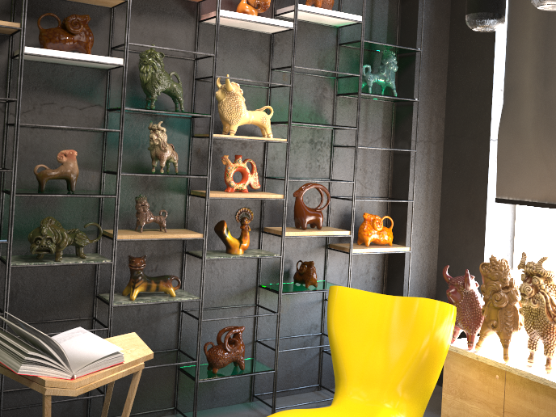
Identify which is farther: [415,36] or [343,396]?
[415,36]

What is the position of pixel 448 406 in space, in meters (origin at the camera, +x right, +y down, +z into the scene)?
(0.95, 1.11, 4.05)

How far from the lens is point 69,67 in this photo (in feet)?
12.5

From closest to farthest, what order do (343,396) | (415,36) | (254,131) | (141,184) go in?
1. (343,396)
2. (141,184)
3. (254,131)
4. (415,36)

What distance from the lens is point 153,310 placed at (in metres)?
4.17

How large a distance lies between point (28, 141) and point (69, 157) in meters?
0.24

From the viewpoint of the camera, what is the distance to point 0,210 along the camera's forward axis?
12.2 ft

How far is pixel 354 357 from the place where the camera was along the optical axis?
3.50 m

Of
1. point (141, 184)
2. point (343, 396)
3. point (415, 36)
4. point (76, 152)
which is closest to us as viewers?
point (343, 396)

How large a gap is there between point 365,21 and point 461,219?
1492 millimetres

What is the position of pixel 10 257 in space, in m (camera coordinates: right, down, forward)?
(-1.26, 0.22, 3.50)

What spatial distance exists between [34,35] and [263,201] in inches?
63.7

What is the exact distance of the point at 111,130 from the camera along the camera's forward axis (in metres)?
3.67

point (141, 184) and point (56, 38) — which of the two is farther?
point (141, 184)

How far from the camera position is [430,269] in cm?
497

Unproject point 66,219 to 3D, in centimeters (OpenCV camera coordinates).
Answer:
(-111, 5, 388)

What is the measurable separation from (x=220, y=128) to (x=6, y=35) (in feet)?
4.15

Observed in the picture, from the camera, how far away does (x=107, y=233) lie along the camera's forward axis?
3880 mm

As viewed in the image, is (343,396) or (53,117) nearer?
(343,396)

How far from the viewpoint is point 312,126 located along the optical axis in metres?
4.58

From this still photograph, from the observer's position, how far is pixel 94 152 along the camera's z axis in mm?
3917

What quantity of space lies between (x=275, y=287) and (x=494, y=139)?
5.62 feet

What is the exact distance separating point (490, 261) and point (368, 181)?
1.31 meters
